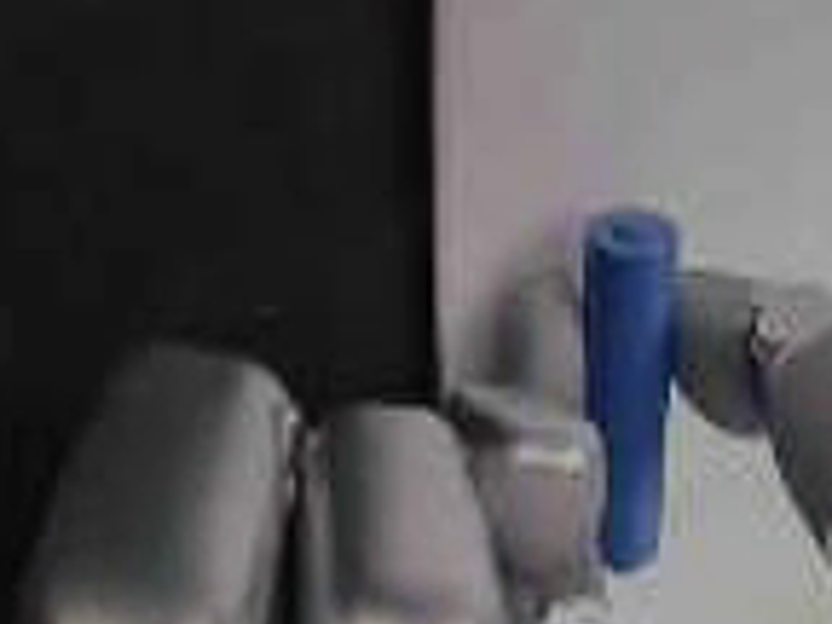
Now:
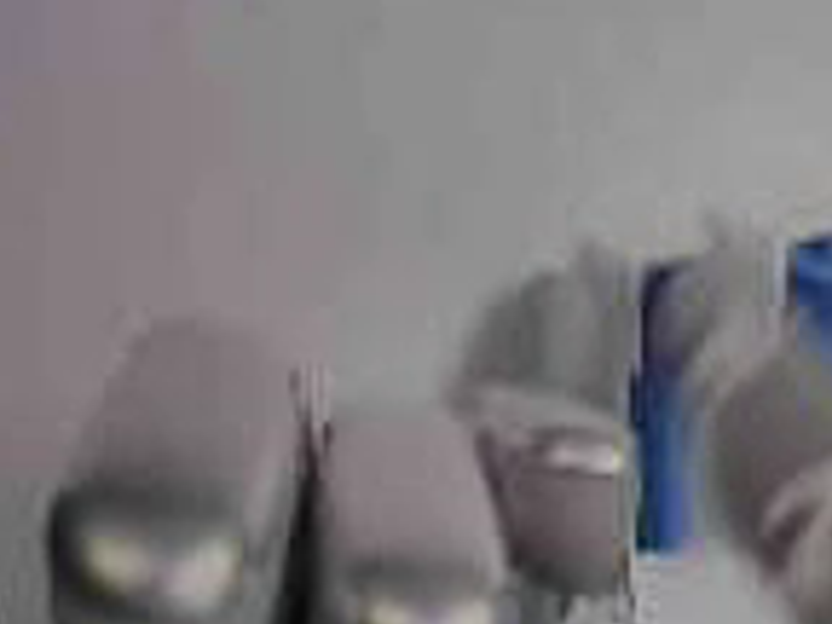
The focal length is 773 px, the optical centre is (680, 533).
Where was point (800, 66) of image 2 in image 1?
out of view
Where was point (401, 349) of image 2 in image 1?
[816, 132]
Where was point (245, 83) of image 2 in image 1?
out of view
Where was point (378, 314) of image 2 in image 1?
[808, 94]
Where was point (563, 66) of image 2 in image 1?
out of view
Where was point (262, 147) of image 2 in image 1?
out of view
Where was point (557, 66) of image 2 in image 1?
out of view
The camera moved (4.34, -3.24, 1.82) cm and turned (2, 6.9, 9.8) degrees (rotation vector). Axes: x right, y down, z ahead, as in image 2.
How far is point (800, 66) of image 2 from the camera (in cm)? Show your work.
Match in image 1: out of view, so can't triangulate
Depth by eye ≈ 15.6 cm
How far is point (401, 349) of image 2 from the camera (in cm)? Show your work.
Match in image 1: (816, 132)
Lens distortion: too large to triangulate
Depth by eye ≈ 11.8 cm
